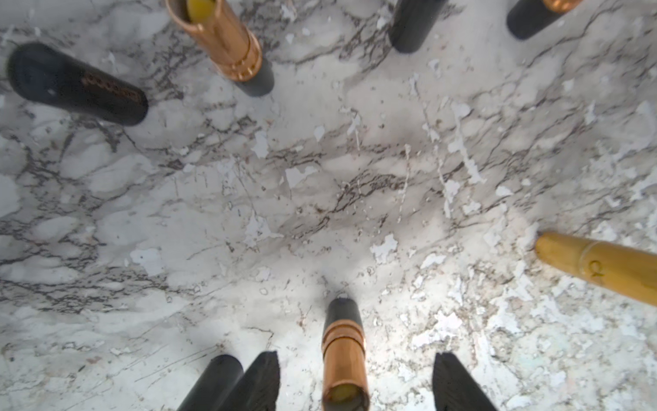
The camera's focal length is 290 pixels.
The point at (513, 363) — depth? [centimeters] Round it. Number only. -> 16
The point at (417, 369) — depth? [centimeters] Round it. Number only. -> 16
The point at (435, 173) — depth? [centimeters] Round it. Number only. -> 15
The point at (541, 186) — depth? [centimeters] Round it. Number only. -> 15
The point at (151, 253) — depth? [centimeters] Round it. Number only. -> 16
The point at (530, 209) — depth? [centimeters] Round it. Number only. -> 15
